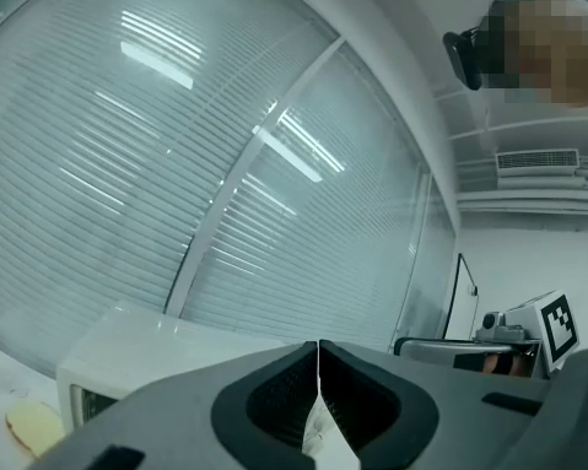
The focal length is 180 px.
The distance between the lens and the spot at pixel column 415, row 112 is 42.4 in.
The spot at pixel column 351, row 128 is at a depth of 27.8 in.
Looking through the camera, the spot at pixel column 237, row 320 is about 17.9 in away.
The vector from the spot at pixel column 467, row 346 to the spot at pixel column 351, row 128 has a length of 32.2 in.
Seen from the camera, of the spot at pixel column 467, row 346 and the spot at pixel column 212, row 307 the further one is the spot at pixel column 212, row 307.
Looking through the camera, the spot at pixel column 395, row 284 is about 35.2 in away.
